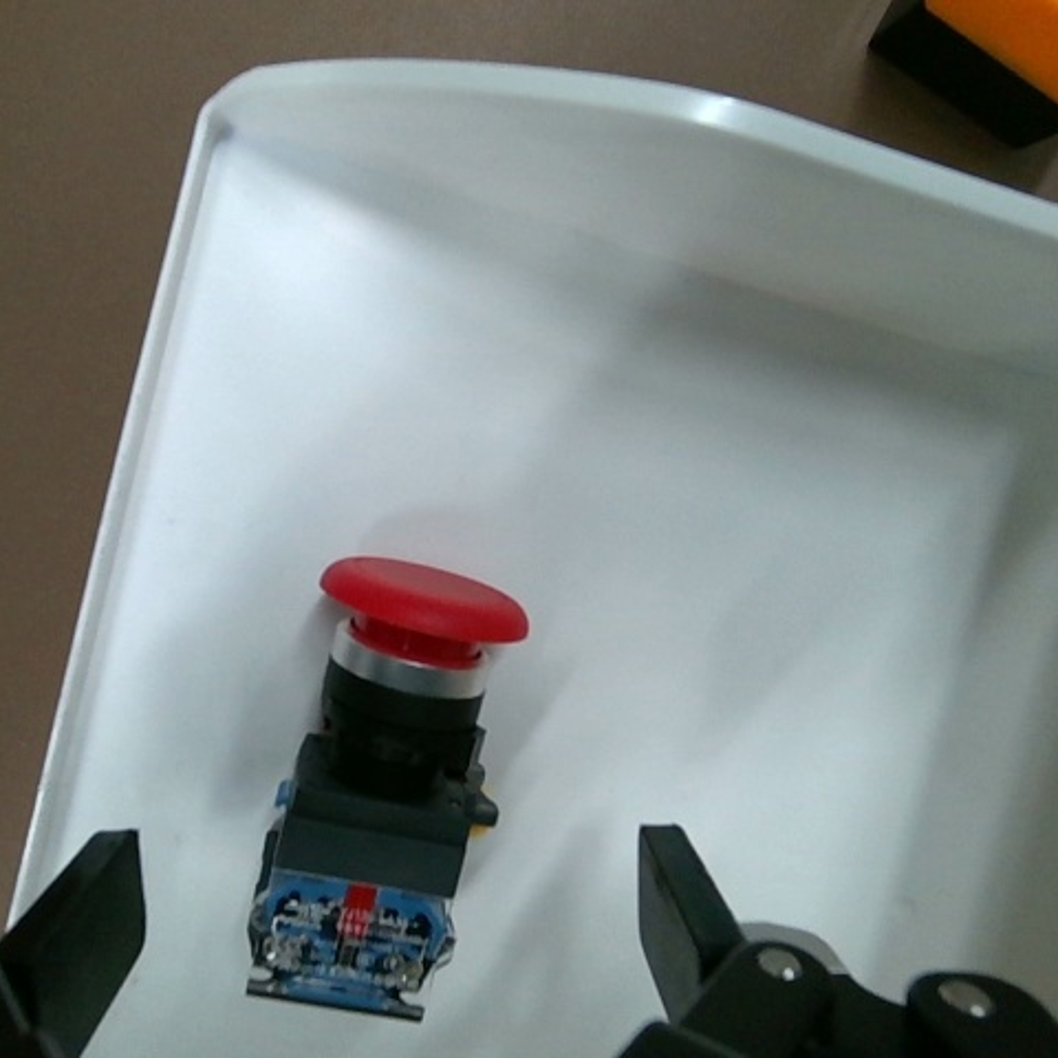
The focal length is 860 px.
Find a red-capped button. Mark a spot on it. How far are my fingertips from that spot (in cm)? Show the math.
Where the fingertips would meet: at (389, 843), depth ≈ 16.4 cm
Red-capped button: at (428, 616), depth ≈ 14.4 cm
Ahead = object depth − fingertip depth = 14.4 − 16.4 = -2.0 cm
Right of the fingertips ≈ 0.8 cm
Down from the fingertips ≈ -4.6 cm
Distance = √(ahead² + right² + down²) = √((-2.0)² + 0.8² + (-4.6)²) = 5.1 cm
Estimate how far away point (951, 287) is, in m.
0.150
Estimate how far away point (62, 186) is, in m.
0.300
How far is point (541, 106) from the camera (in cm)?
12.0
